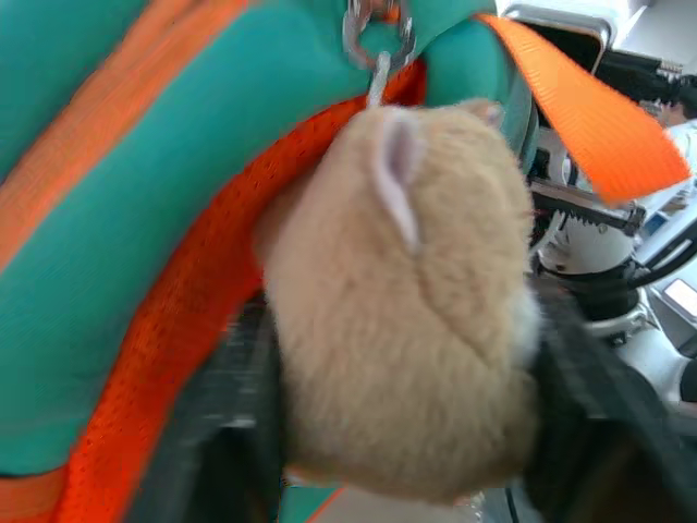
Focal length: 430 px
[request] Could you tell me how far apart pixel <181, 214> and pixel <183, 233> really are in millimetres? Reply in plain English.
[reply] The straight-line distance between pixel <181, 214> and pixel <183, 233> is 4 mm.
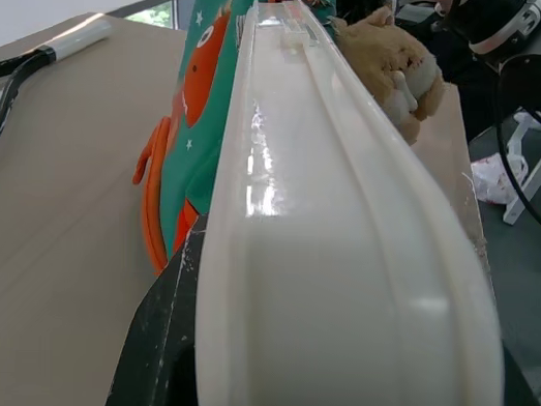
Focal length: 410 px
[request] Could you tell me how far apart pixel <234, 356> and pixel <519, 7> really are in millimetres? Reply in plain English.
[reply] The straight-line distance between pixel <234, 356> and pixel <519, 7> is 396 mm.
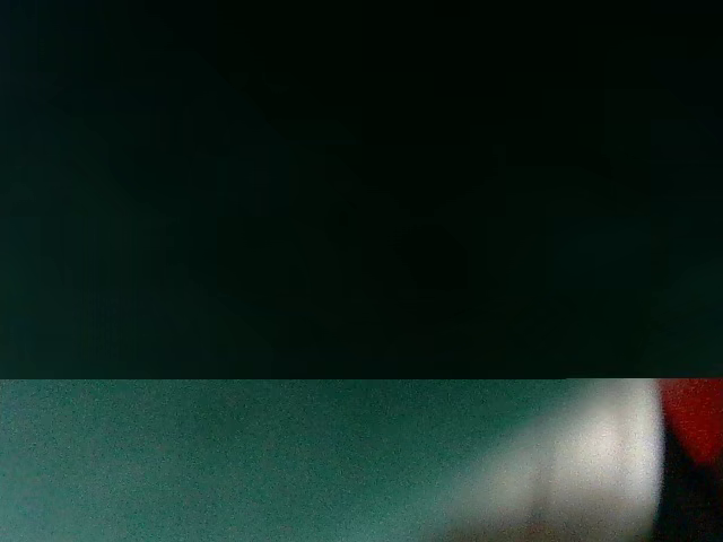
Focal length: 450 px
[request] Could you tell me how far apart pixel <25, 487> and pixel <610, 236> really are in millimetres? Reply in plain English.
[reply] The straight-line distance between pixel <25, 487> and pixel <610, 236> is 127 mm.
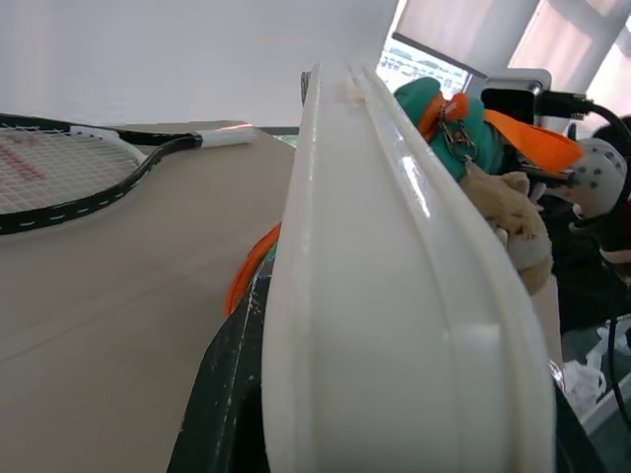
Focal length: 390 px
[request] Could you tell me how far apart pixel <534, 412> and pixel <14, 158> really are in millimetres? Reply in plain English.
[reply] The straight-line distance between pixel <534, 412> and pixel <14, 158> is 613 mm.
